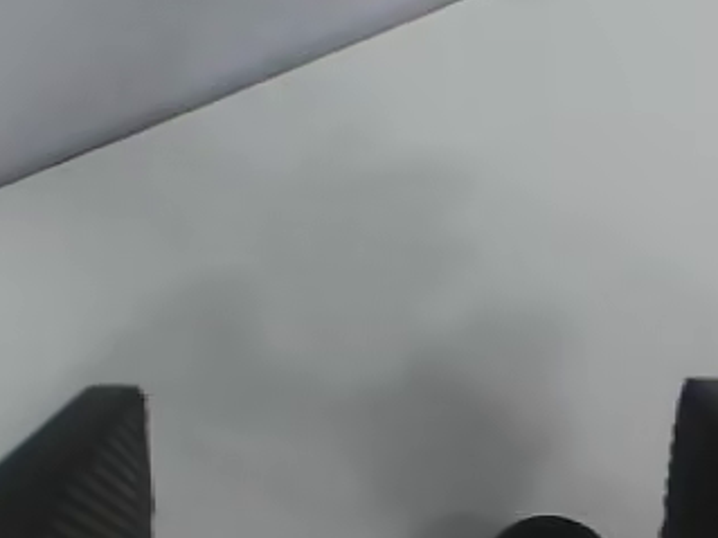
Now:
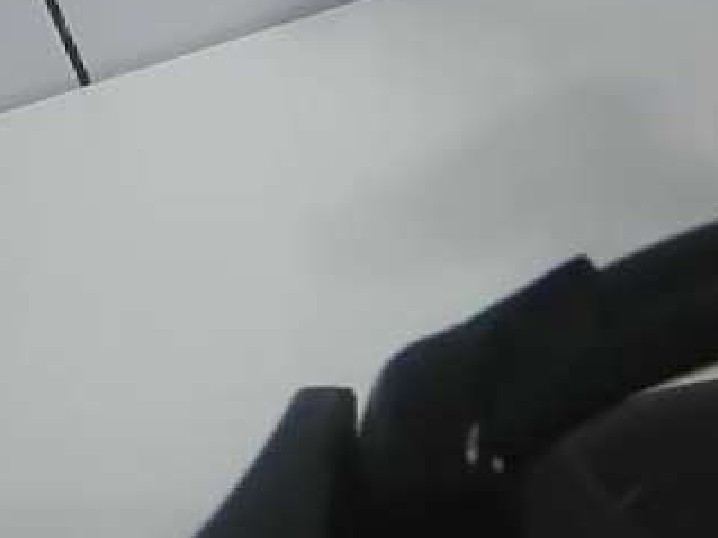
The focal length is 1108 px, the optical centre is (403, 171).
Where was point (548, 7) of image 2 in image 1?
[165, 199]
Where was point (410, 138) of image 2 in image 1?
[59, 342]
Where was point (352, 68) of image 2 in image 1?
[6, 264]
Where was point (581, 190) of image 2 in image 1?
[189, 394]
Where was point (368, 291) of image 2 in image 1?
hidden
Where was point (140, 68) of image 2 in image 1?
out of view
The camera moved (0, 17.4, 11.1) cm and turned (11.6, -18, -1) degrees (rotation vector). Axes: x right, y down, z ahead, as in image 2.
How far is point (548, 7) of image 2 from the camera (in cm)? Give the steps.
Same point in image 1: (165, 199)
Lens distortion: small
Corrected for the turn = (165, 199) rotated by (-11.6, 18, 1) degrees = (514, 426)
Parallax in y = 426 − 7 = 419 px
Pixels from centre = 426 − 171 = 255 px
Depth = (focal length × move down − pixels from centre × move ahead) ÷ parallax = (1108 × 17.4 − 255 × 11.1) ÷ 419 = (19279.2 − 2830.5) ÷ 419 = 16448.7 ÷ 419 = 39.3 cm
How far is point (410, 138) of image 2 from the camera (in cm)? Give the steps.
Same point in image 1: (59, 342)
Lens distortion: small
Corrected for the turn = (59, 342) rotated by (-11.6, 18, 1) degrees = (406, 567)
Parallax in y = 567 − 138 = 429 px
Pixels from centre = 567 − 171 = 396 px
Depth = (focal length × move down − pixels from centre × move ahead) ÷ parallax = (1108 × 17.4 − 396 × 11.1) ÷ 429 = (19279.2 − 4395.6) ÷ 429 = 14883.6 ÷ 429 = 34.7 cm
